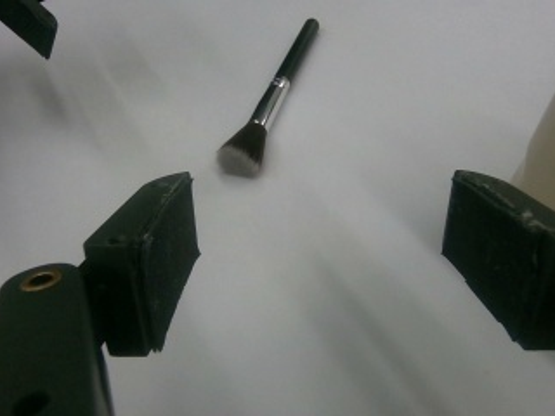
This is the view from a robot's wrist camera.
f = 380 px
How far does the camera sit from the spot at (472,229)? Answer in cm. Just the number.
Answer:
8.9
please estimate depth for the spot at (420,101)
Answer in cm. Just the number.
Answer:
22.6
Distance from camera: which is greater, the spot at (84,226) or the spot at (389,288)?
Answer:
spot at (84,226)
